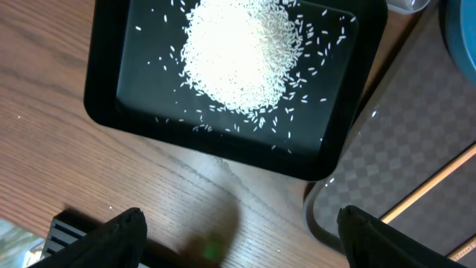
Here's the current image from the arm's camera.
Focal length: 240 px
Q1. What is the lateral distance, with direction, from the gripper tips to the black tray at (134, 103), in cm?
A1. Left by 12.5 centimetres

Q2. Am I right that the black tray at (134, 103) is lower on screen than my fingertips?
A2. No

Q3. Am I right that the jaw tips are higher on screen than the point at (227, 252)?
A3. Yes

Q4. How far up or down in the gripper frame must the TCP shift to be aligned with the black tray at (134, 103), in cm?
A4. Down by 2.1 centimetres

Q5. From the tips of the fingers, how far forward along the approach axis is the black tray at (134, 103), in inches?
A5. 8.0 inches

